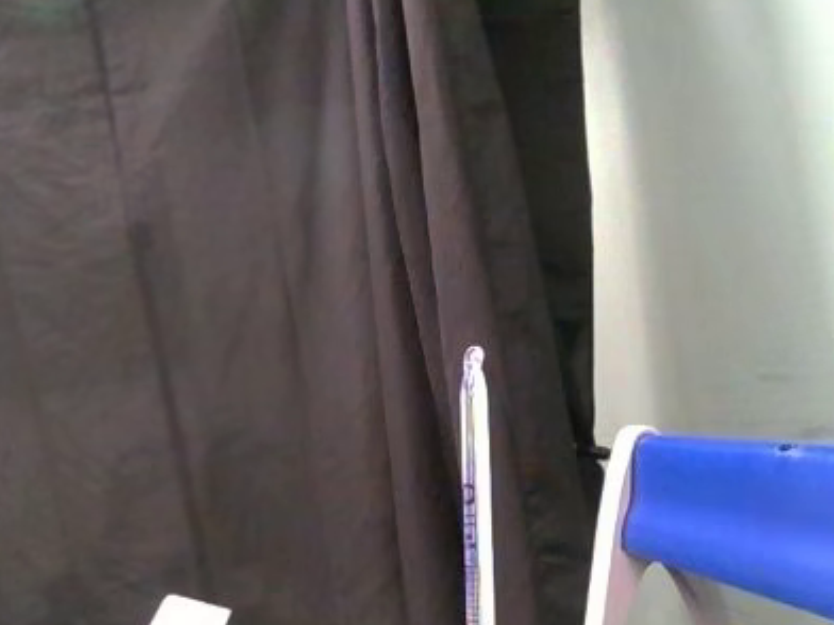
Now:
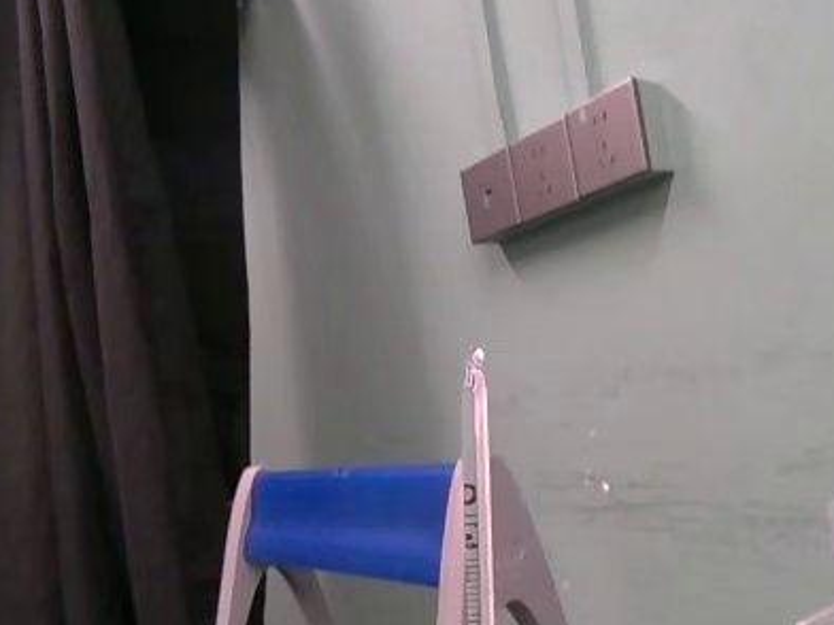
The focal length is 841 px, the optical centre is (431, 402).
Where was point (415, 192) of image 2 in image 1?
[820, 52]
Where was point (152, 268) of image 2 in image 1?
[488, 179]
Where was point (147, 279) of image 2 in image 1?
[483, 192]
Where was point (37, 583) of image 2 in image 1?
[374, 524]
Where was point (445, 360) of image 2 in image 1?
out of view
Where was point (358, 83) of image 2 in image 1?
out of view
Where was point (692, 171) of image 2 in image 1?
out of view
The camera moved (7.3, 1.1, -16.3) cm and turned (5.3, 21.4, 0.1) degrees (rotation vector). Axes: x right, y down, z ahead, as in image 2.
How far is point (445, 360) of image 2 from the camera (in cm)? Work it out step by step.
Match in image 1: out of view, so can't triangulate
Estimated depth ≈ 108.5 cm
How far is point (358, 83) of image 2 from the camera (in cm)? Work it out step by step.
Match in image 1: out of view, so can't triangulate
Estimated depth ≈ 117.2 cm
